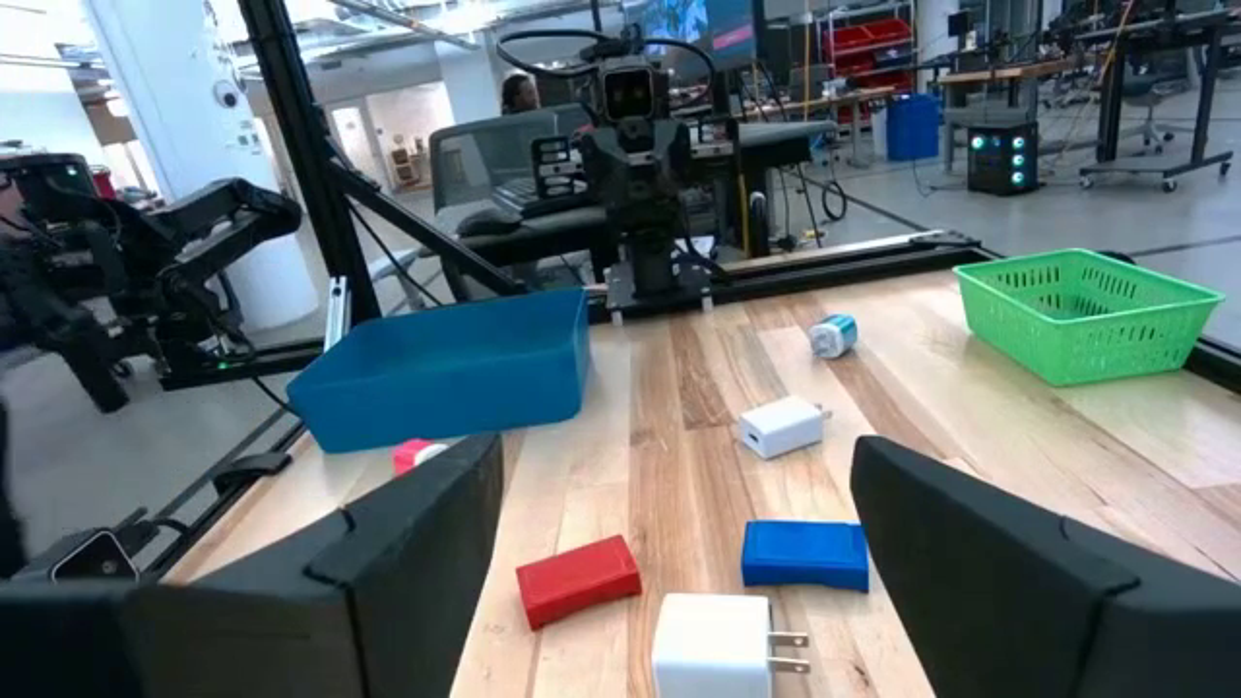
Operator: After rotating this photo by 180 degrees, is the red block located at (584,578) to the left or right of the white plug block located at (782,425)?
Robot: right
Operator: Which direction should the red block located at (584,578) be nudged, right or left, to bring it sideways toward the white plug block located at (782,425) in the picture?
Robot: right
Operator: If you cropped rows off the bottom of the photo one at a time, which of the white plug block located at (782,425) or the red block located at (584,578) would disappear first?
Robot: the red block
